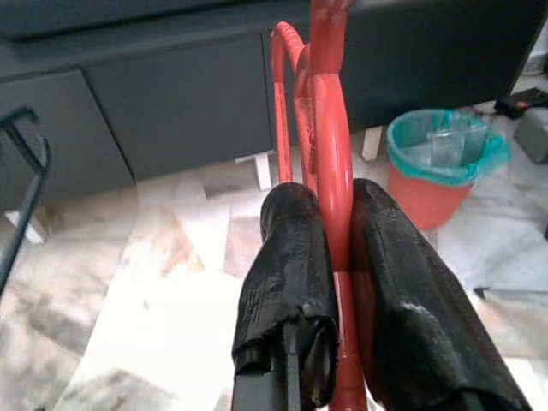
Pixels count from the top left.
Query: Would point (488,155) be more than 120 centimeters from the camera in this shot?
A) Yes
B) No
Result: B)
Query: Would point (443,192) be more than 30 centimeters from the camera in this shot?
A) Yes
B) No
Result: A)
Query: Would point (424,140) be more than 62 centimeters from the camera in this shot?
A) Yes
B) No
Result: A)
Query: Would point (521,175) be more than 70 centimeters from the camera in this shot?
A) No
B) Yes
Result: B)
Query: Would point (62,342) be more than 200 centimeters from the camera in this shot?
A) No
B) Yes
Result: A)
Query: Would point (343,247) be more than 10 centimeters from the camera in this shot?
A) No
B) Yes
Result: A)
